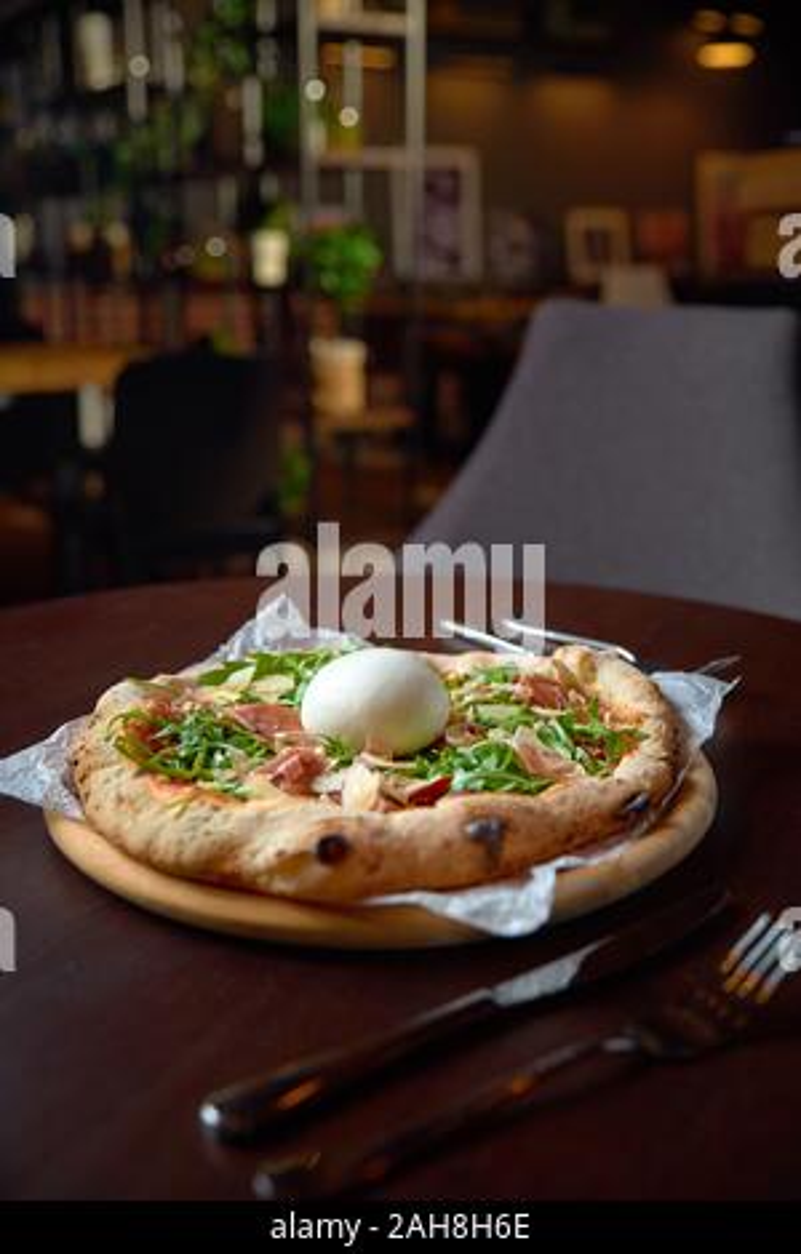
Q: Looking at the white cheese ball, how wide is it in cm?
A: 7
Q: Of the knife and the round wooden board @ <388, 916>, name the bigger one.
A: round wooden board
Q: What's the camera depth reading for the round wooden board @ <388, 916> in cm?
A: 94
Q: how far away is the round wooden board @ <388, 916> from the pizza @ <377, 769>
In cm, please.
A: 13
Q: how long is the pizza
In cm, please.
A: 30
Q: Can you tell me which is farther away, the white cheese ball or the knife?
A: white cheese ball
